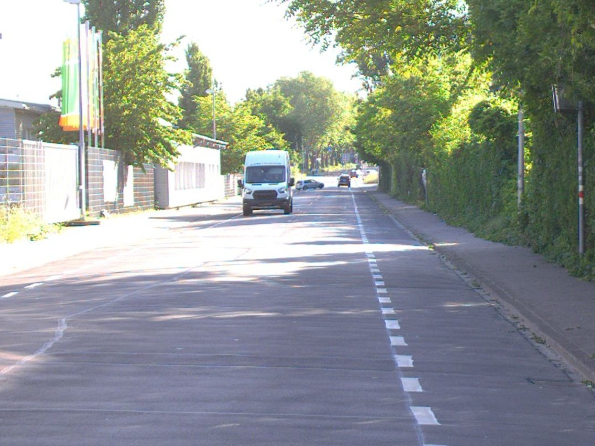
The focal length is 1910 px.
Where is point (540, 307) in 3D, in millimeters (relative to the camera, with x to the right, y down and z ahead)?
(2725, 944, 21386)

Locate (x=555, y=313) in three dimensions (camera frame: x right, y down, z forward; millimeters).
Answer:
(2752, 961, 20284)

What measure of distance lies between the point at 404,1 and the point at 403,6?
13cm

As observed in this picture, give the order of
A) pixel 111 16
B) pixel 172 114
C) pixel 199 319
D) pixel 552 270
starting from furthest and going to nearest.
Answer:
pixel 172 114 > pixel 111 16 > pixel 552 270 > pixel 199 319

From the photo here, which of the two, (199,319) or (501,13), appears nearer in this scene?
(199,319)

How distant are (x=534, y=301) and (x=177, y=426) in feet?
38.6

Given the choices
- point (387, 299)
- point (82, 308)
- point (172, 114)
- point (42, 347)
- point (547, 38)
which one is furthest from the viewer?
point (172, 114)

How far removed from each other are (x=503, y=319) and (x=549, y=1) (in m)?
3.68

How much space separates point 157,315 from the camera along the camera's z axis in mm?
19334

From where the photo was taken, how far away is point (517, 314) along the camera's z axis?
66.6 feet

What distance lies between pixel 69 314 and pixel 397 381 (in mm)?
6460

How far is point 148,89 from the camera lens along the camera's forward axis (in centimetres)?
7518

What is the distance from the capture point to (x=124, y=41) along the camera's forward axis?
73.8m

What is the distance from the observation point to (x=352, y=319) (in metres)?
19.0

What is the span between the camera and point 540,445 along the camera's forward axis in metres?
10.7

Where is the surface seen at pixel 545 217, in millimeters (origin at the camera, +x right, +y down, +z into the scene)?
(5021, -100, 38491)

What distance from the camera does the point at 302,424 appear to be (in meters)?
11.1

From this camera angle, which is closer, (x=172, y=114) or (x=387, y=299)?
(x=387, y=299)

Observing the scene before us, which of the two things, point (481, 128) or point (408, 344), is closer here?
point (408, 344)

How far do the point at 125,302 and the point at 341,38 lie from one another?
1532 centimetres

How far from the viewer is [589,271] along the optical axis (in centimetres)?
2650

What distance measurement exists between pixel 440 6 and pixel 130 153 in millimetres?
38848

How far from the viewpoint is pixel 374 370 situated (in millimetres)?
14365
